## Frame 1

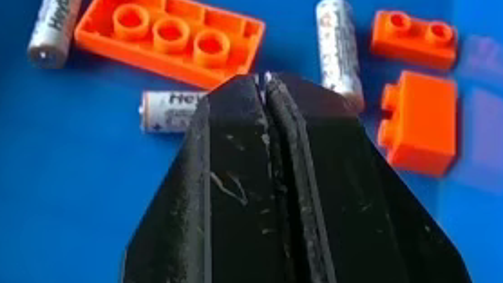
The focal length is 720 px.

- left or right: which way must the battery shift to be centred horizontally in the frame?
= right
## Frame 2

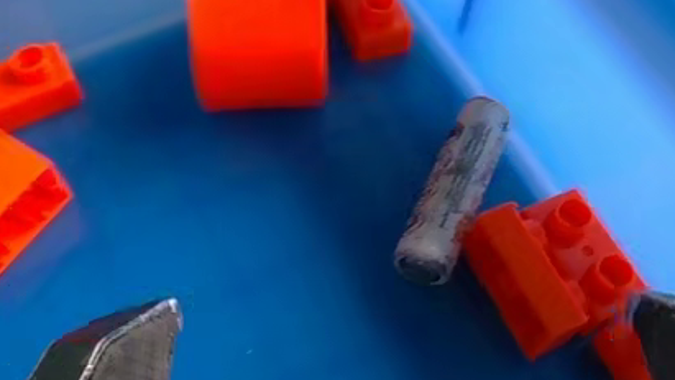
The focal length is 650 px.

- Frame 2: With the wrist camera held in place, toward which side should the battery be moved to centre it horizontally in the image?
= left
